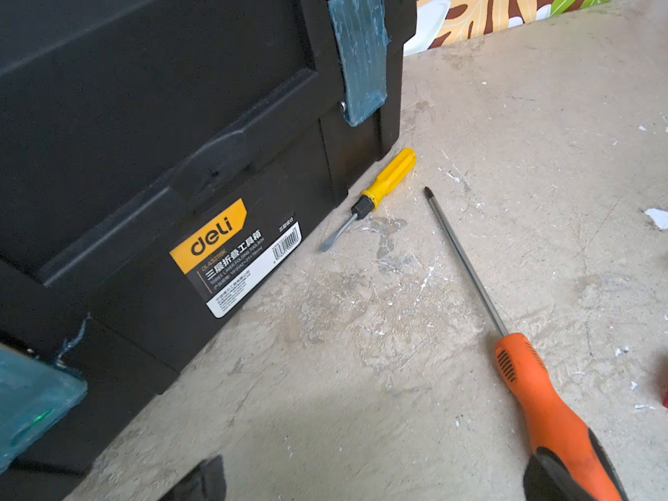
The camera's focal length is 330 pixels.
[request] Suppose the orange-handled screwdriver located at column 560, row 432 gets towed away from the small yellow screwdriver located at column 399, row 167. Which side of the orange-handled screwdriver located at column 560, row 432 is at the front, right or left?
[reply] right
[request] Of the statements the small yellow screwdriver located at column 399, row 167 is nearer or the orange-handled screwdriver located at column 560, row 432 is nearer, regarding closeness to the lens, which one is an error?
[reply] the small yellow screwdriver is nearer
[request] Imagine walking toward the camera from a point far beyond both objects along its line of sight. Which would you reach second, the orange-handled screwdriver located at column 560, row 432 or the small yellow screwdriver located at column 399, row 167?
[reply] the orange-handled screwdriver
[request] As the camera sees it, on which side, left or right, is the orange-handled screwdriver located at column 560, row 432 free to be touched without a sideways swipe also catching the small yellow screwdriver located at column 399, row 167?
[reply] right
[request] Trimming the picture strip by strip from its bottom, does the orange-handled screwdriver located at column 560, row 432 survive longer than the small yellow screwdriver located at column 399, row 167?
[reply] no
[request] If each object's y is its pixel distance from the top edge of the image, which is farther from zero, the small yellow screwdriver located at column 399, row 167 or the orange-handled screwdriver located at column 560, row 432?
[reply] the orange-handled screwdriver
